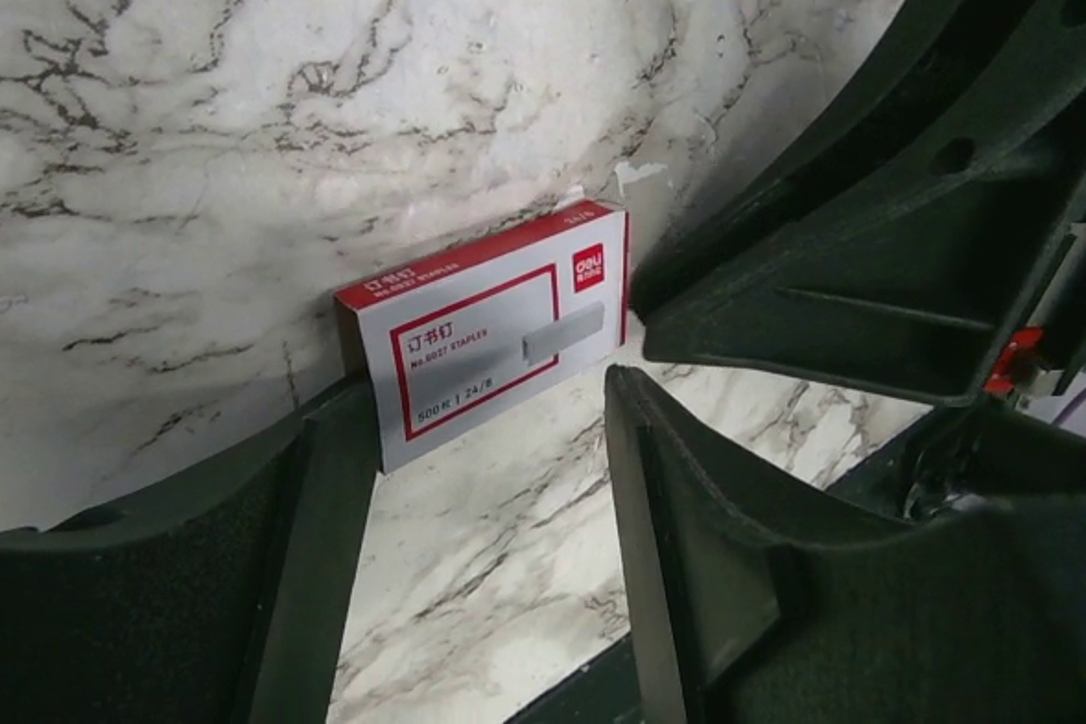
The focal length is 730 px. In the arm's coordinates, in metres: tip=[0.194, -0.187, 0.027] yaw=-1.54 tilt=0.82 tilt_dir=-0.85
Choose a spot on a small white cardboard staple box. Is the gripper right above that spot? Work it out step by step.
Small white cardboard staple box: at (476, 326)
Where the gripper would land: (471, 368)
Gap right in the picture ≈ 0.001 m
Gap up in the picture ≈ 0.009 m
Picture right, in the arm's axes = (cos(yaw), sin(yaw)) = (cos(-1.54), sin(-1.54)) = (0.031, -1.000)
Picture up, in the arm's axes = (-sin(yaw), cos(yaw)) = (1.000, 0.031)
Move = gap right × picture right + gap up × picture up = 0.001 × (0.031, -1.000) + 0.009 × (1.000, 0.031) = (0.009, -0.001) m
New position = tip + move = (0.194, -0.187) + (0.009, -0.001) = (0.203, -0.188) m
Length of the move = √(0.009² + (-0.001)²) = 0.009 m
Lined up (within 0.02 m)? 0.009 < 0.02, so yes
